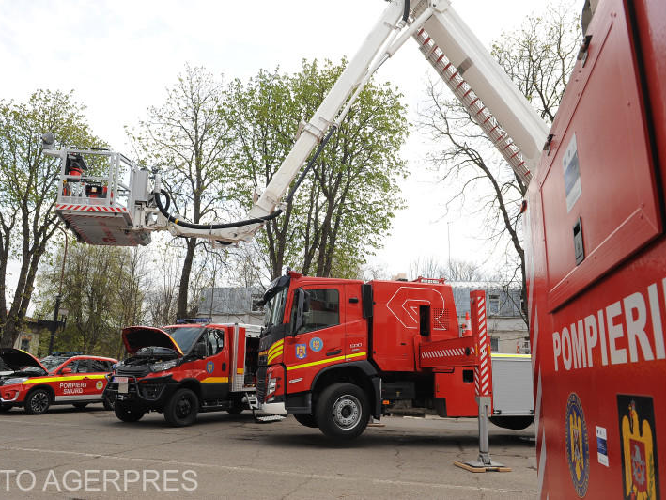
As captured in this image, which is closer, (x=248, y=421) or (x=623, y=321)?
(x=623, y=321)

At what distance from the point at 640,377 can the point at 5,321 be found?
1197 inches

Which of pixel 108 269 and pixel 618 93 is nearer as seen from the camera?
pixel 618 93

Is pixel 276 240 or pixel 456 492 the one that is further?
pixel 276 240

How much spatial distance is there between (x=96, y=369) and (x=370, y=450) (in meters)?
10.6

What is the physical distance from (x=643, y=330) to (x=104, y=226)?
9.06 meters

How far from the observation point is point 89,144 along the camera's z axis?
89.8ft

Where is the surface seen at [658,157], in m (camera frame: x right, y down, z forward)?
(0.78, -0.22, 1.29)

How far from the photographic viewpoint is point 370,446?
1002cm

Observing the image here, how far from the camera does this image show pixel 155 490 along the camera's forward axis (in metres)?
6.07

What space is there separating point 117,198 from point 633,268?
8.78 metres

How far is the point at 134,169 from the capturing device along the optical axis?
9296mm

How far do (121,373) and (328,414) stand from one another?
5641mm

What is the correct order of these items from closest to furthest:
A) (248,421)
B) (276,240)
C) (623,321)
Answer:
(623,321) < (248,421) < (276,240)

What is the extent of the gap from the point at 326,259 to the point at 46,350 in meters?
31.5

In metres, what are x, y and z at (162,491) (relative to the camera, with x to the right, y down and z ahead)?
(-1.93, 2.74, 6.02)

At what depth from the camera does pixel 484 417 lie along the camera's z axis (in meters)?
8.02

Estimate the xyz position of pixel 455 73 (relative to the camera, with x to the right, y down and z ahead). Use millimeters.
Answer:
(2075, -2996, 9080)

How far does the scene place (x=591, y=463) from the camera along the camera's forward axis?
195cm

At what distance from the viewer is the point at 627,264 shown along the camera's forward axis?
4.91ft

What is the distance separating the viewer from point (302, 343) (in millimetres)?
9658

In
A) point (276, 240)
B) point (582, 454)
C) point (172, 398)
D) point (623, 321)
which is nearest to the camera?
point (623, 321)

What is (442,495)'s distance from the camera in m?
6.21
